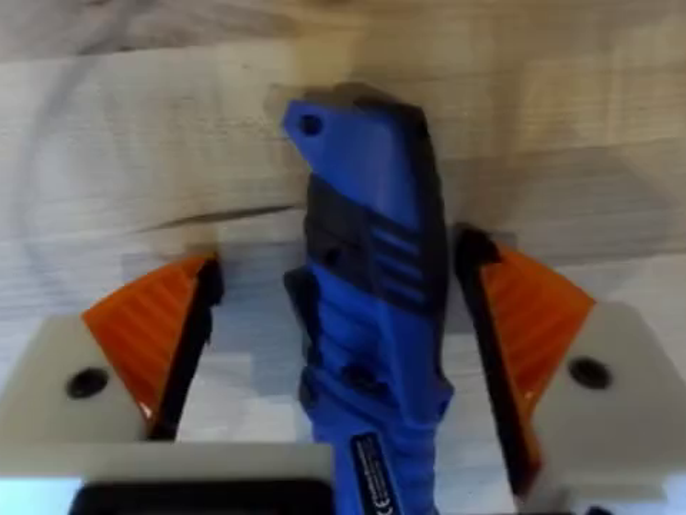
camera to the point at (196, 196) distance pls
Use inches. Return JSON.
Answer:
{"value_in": 8.1}
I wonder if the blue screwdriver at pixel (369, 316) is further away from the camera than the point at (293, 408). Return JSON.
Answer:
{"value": false}
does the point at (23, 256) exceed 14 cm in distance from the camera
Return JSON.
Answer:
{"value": true}
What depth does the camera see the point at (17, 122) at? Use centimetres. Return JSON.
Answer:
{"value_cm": 19.0}
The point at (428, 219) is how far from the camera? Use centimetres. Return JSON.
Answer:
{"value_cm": 18.7}
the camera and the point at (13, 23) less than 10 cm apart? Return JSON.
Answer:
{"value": false}
